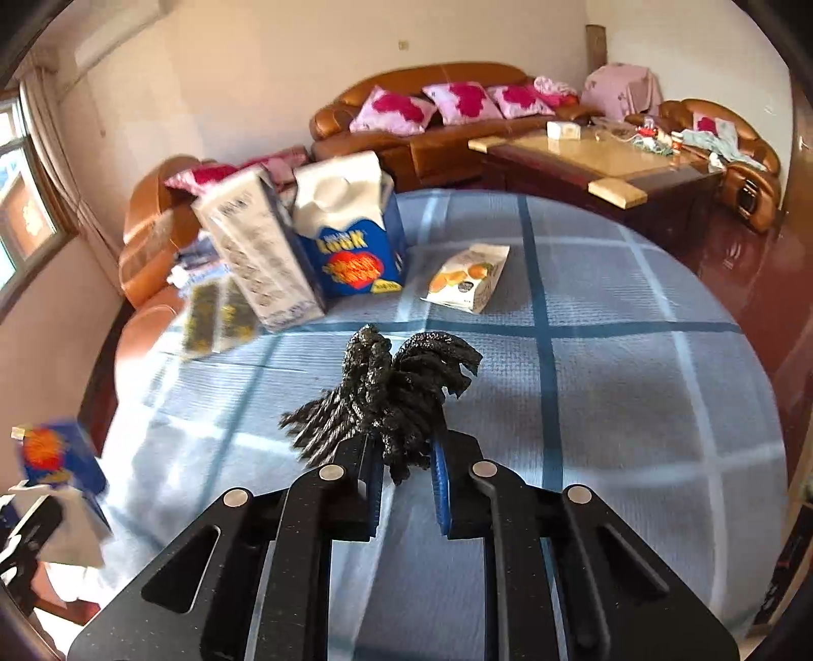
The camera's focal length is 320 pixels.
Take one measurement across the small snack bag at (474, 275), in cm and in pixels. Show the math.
Actual size: about 4.2 cm
Edge pixels: (444, 264), (496, 284)
Apparent size = sqrt((496 - 444)^2 + (284 - 264)^2) = 56 px
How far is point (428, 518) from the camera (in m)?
0.14
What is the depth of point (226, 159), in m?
1.92
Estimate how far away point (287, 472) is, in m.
0.17
